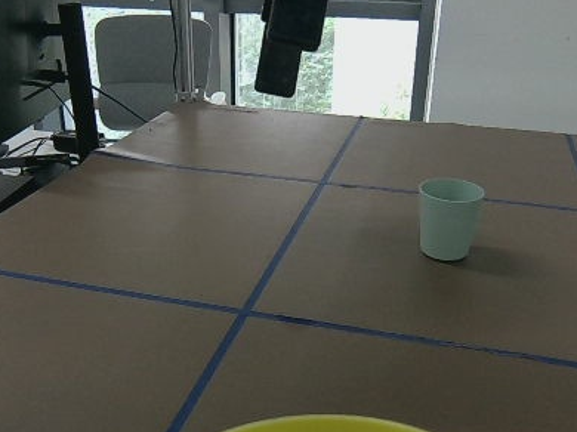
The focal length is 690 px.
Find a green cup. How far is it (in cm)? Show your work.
Pixel: (449, 203)
Opposite edges: (451, 179), (451, 259)
Apparent span = 259 - 179 = 80 px
True span ~ 10.2 cm
Depth = focal length * true span / apparent span = 690 * 10.2 / 80 = 88.0 cm
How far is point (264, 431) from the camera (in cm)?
25.5
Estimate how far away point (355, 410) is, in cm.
58.5
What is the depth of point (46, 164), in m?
1.258
